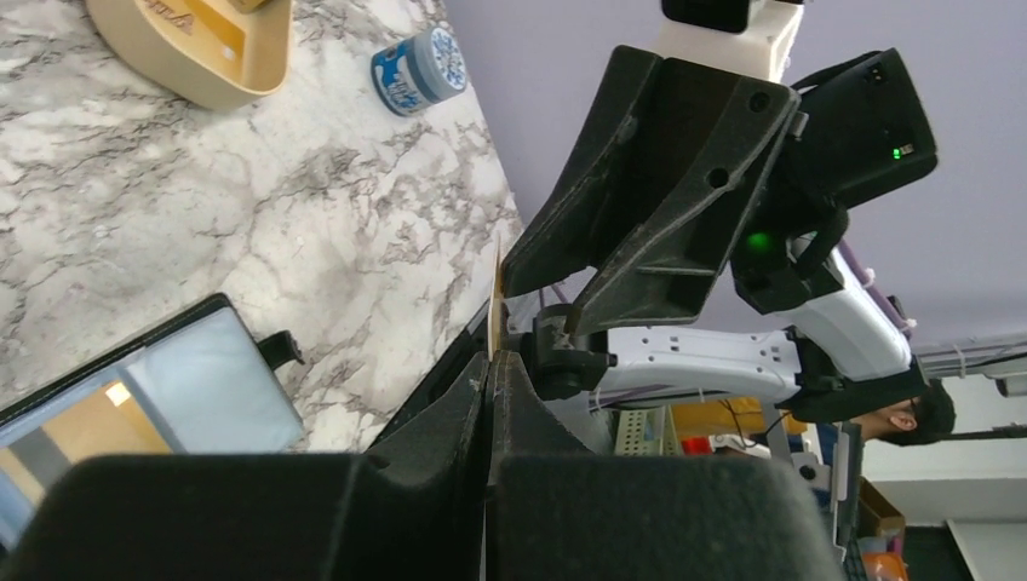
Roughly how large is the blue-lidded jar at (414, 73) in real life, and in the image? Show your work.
True size ≈ 9.0 cm
Edges: (376, 90), (461, 54)
Size in pixels = √((461 - 376)² + (90 - 54)²) = 92 px
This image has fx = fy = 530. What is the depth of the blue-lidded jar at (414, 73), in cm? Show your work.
Distance from the camera = focal length · true size / size in pixels = 530 · 9.0 / 92 = 51.8 cm
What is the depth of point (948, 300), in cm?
69.5
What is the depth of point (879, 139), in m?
0.25
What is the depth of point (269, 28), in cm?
36.2
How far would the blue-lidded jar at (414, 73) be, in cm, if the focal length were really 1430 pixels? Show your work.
Distance from the camera = focal length · true size / size in pixels = 1430 · 9.0 / 92 = 139.9 cm
